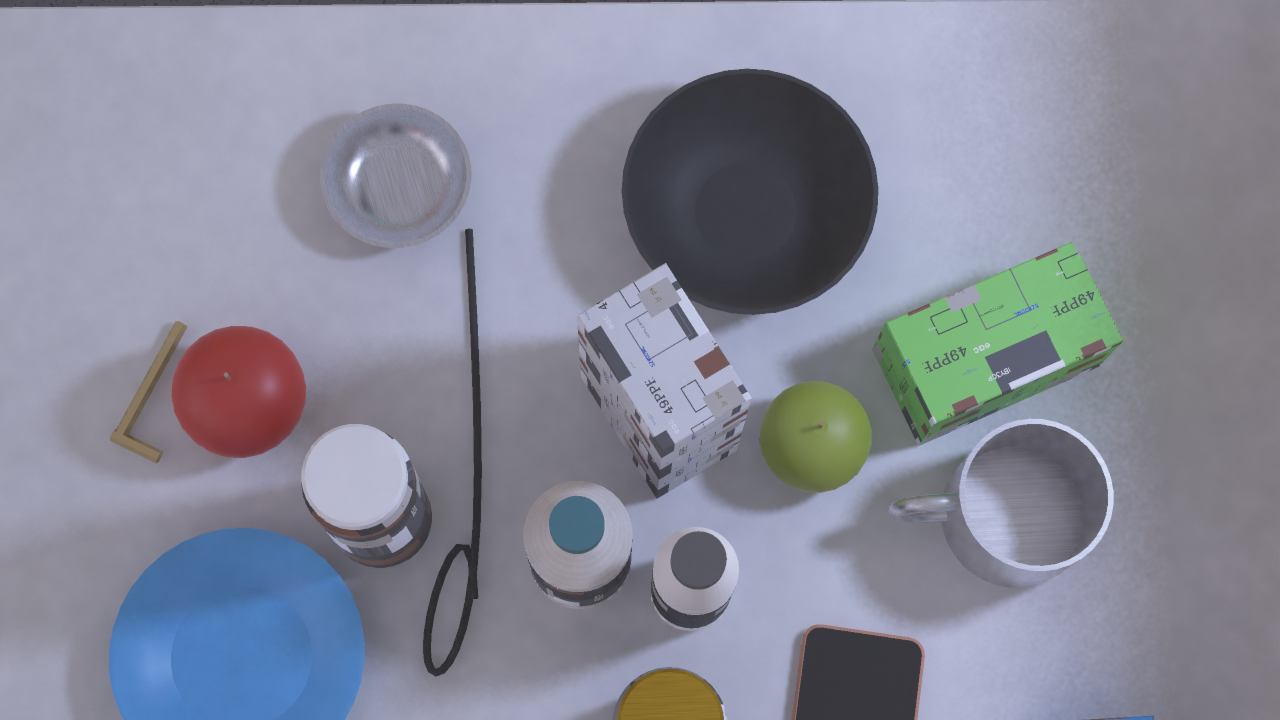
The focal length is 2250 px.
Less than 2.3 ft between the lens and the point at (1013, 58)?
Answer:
no
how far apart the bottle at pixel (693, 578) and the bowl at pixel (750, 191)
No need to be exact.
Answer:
1 ft
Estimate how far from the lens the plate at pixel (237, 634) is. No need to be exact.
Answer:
4 ft
